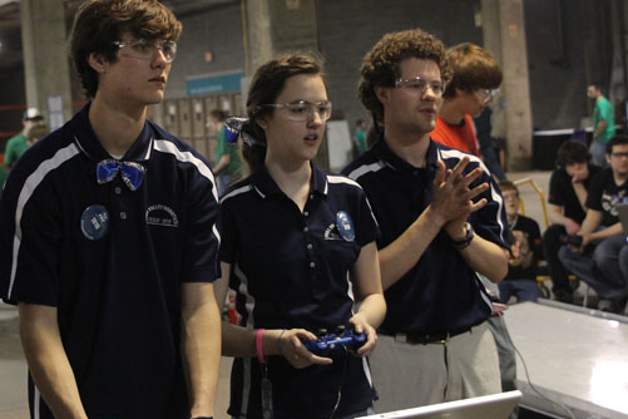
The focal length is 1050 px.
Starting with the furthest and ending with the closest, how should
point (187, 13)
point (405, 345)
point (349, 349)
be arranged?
1. point (187, 13)
2. point (405, 345)
3. point (349, 349)

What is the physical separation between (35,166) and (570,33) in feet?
95.3

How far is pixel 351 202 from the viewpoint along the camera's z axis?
8.89 feet

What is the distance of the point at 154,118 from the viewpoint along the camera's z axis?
3050 cm

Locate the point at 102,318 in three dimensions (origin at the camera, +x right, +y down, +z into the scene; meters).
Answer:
(-0.43, 0.22, 2.12)

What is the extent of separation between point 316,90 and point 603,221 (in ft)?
19.2

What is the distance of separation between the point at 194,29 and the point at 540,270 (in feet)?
73.7

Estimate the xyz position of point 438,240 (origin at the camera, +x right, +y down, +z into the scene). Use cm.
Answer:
(35, 9, 297)

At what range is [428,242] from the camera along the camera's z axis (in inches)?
112

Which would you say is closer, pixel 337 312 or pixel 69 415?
pixel 69 415

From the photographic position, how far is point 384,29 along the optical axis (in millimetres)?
26900

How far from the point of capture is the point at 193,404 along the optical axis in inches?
84.8

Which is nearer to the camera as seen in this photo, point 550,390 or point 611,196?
point 550,390

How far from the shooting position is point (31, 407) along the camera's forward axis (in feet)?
7.20

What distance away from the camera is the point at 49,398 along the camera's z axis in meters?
2.06

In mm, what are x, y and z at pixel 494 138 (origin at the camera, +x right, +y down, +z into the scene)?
(3696, -1450, 21384)

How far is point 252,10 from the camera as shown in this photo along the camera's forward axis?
31.3 ft

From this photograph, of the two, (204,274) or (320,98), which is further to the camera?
(320,98)

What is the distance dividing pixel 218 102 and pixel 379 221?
24.8m

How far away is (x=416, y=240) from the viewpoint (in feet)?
9.30

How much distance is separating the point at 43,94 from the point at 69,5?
6227mm

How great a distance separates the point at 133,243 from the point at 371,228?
0.78 m

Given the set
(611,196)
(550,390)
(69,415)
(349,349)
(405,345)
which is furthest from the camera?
(611,196)
